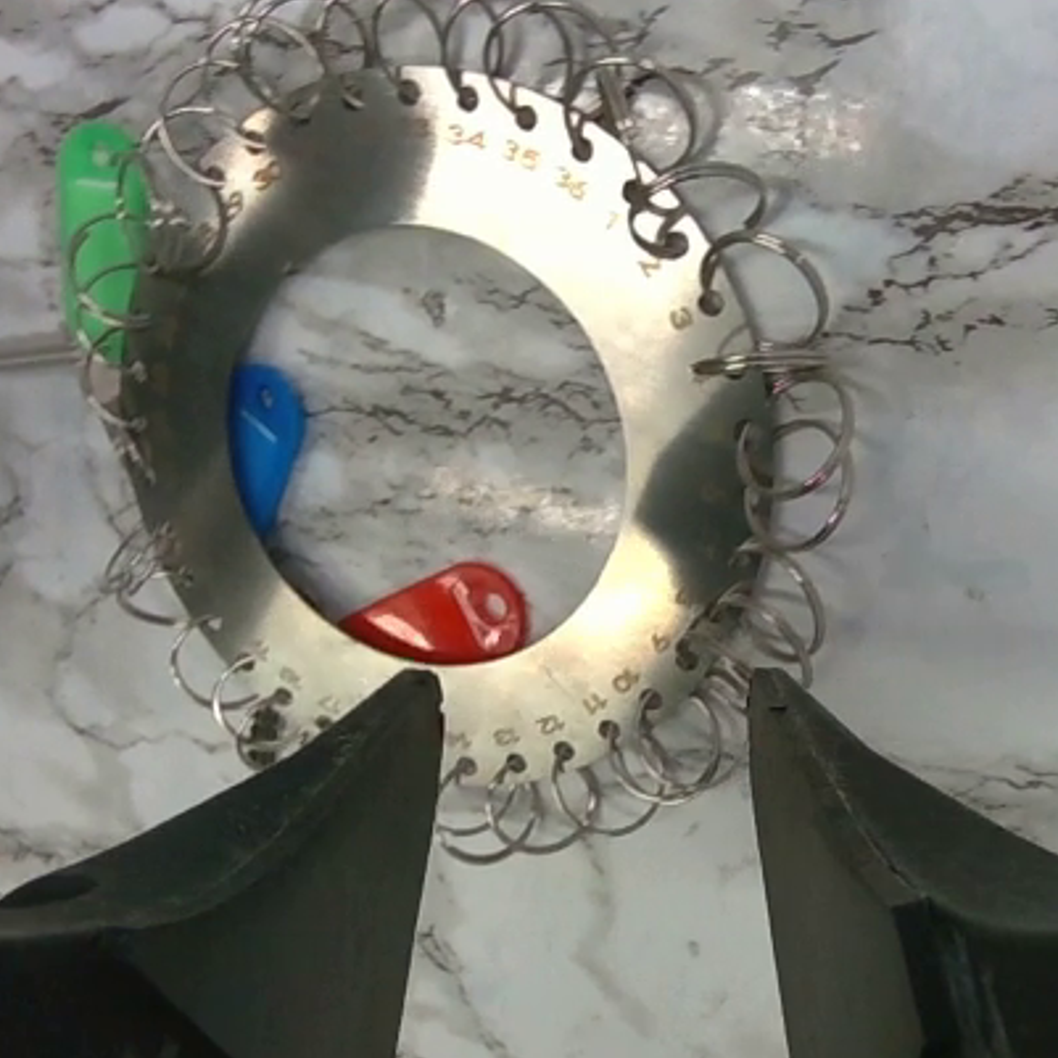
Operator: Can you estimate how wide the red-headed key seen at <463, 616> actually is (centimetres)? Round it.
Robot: 2
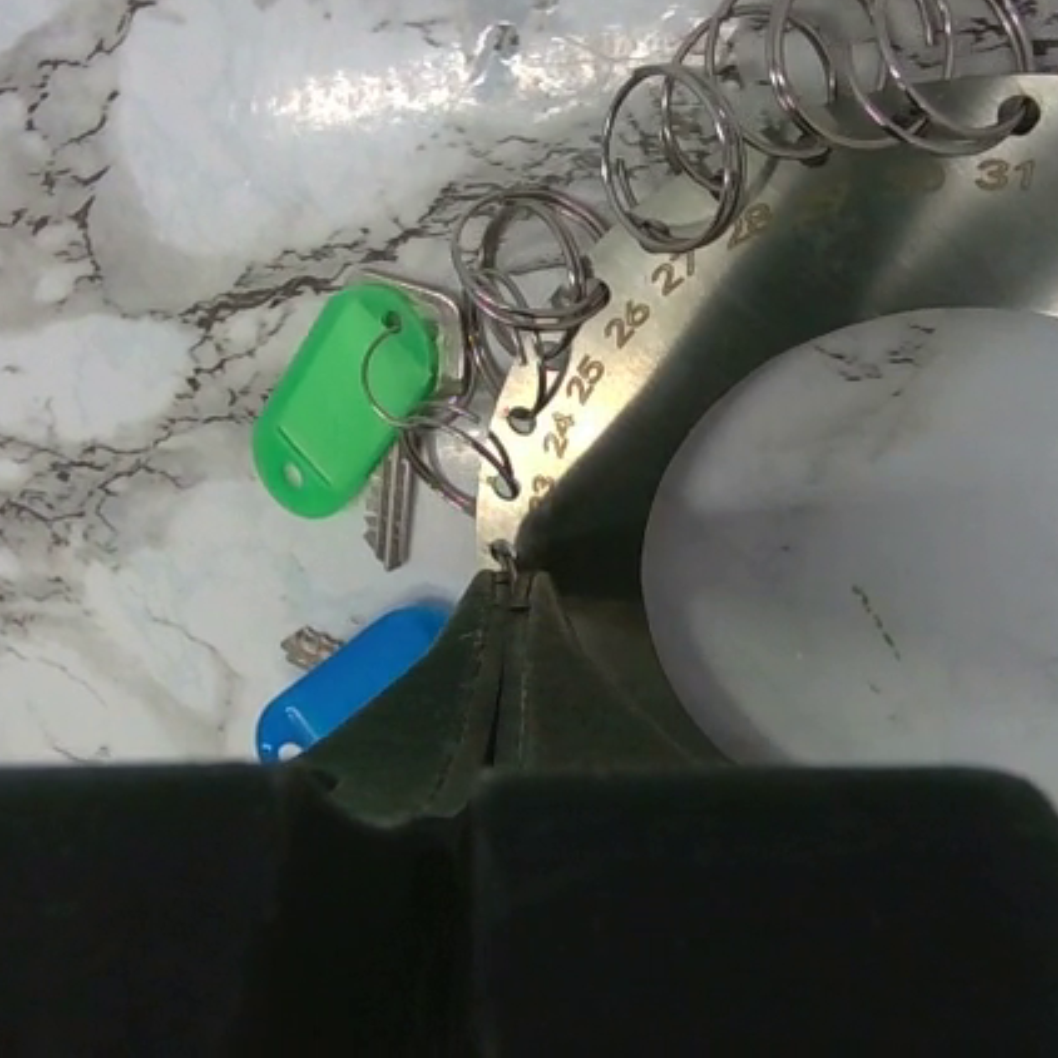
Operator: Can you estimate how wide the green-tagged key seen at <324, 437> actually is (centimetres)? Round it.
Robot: 2
